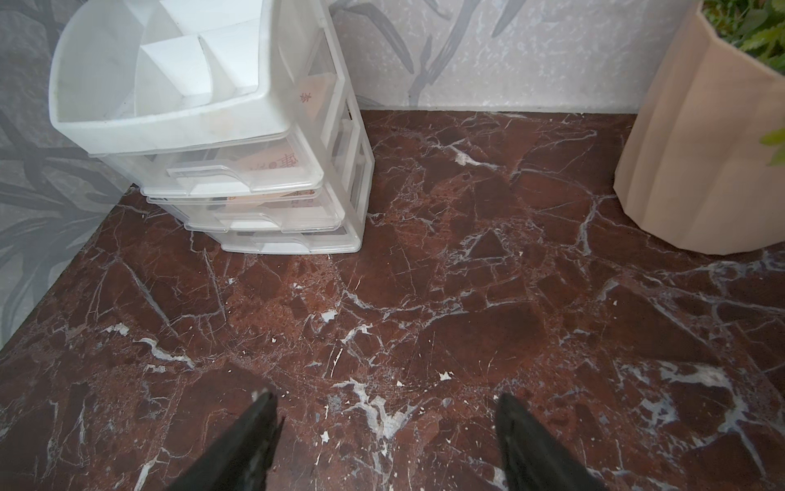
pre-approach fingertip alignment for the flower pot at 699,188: Right 0.27 meters, up 0.02 meters.
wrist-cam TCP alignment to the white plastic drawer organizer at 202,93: Left 0.18 meters, up 0.09 meters.
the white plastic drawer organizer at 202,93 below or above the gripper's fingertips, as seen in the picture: Above.
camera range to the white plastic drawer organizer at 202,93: 0.26 meters.
